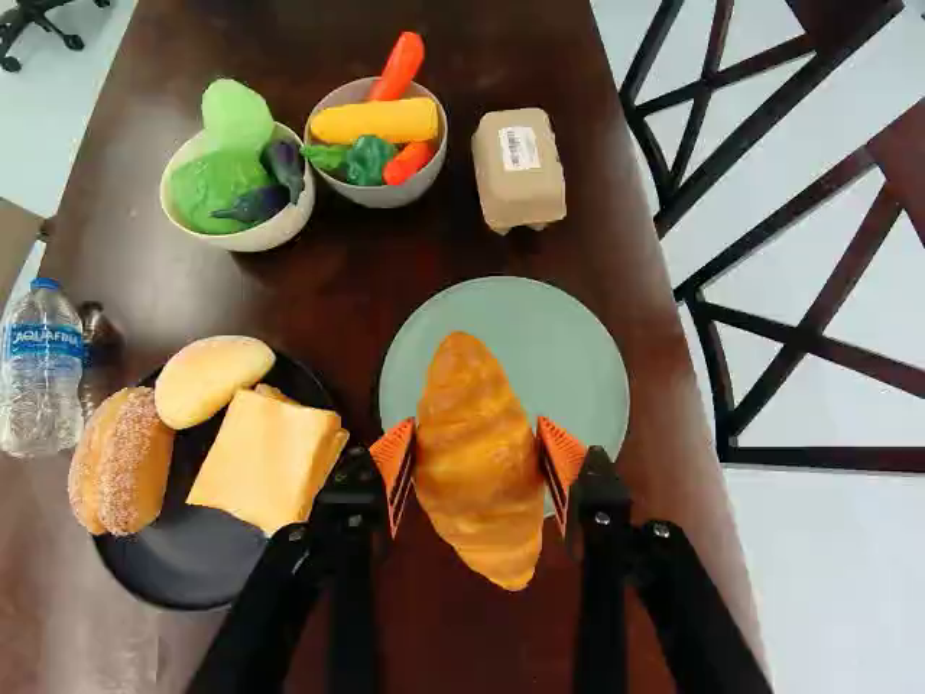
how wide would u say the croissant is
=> Around 57 millimetres
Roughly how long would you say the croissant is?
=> Around 113 millimetres
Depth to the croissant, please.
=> Around 154 millimetres
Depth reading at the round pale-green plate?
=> Around 374 millimetres
